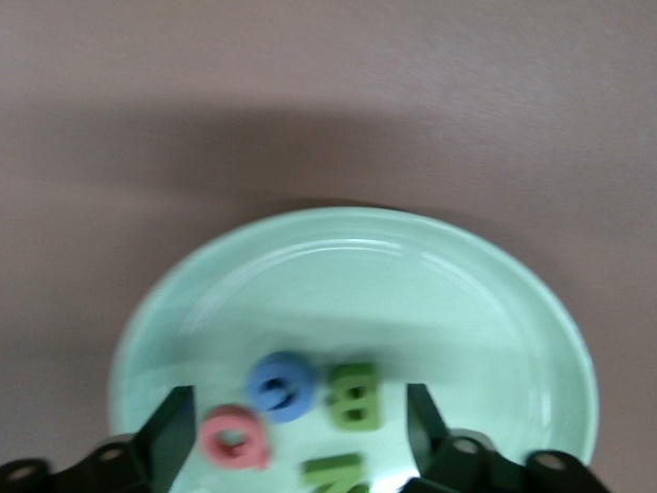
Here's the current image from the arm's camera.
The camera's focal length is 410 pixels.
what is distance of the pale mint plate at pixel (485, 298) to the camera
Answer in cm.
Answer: about 16.7 cm
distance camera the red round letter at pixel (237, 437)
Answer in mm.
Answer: about 198 mm
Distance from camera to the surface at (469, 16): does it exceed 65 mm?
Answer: yep
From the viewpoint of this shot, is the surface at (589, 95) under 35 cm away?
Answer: yep
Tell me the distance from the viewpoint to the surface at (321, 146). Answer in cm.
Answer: about 16.0 cm
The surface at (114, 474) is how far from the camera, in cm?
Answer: about 9.8 cm
